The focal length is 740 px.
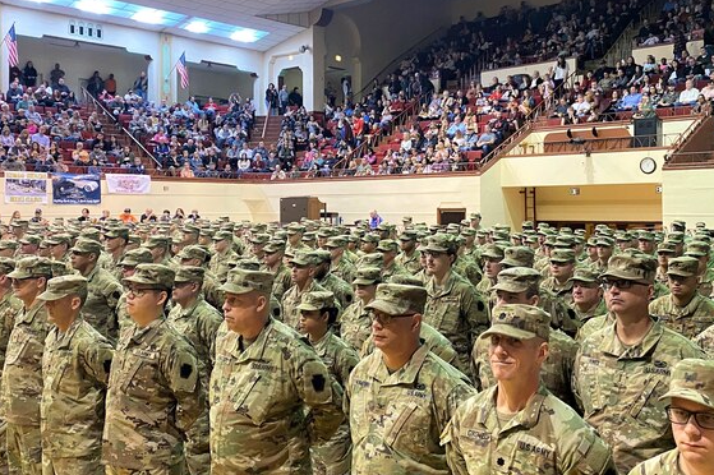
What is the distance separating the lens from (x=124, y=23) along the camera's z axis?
28.5 metres

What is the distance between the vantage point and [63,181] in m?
19.6

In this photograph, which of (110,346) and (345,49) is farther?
(345,49)

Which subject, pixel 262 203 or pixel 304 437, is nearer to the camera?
pixel 304 437

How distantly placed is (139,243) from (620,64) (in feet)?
50.2

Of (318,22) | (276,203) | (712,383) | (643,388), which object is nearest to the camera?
(712,383)

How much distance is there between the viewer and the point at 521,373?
8.14 feet

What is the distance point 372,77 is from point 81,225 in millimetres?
19399

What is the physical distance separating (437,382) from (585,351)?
103cm

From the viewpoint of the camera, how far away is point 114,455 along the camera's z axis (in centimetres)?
364

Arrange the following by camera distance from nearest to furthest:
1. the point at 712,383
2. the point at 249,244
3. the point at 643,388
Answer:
the point at 712,383 → the point at 643,388 → the point at 249,244

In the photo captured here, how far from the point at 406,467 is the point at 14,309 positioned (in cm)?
337

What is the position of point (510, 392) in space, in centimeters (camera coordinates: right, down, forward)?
(53, 53, 253)

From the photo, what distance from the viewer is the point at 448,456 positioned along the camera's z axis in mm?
2725

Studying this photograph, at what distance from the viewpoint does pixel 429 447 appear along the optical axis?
2.87 m

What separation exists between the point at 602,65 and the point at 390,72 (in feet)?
33.5

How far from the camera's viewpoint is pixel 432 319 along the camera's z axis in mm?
5682

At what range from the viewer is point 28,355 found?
4.39 meters

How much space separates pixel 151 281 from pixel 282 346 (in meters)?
0.84

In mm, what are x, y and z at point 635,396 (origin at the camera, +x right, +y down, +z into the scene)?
(1233, 704, 3239)

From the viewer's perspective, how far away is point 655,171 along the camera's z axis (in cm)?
1549

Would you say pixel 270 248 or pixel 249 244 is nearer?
pixel 270 248

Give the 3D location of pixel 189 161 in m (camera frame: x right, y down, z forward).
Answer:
(-5.44, -2.47, 24.25)
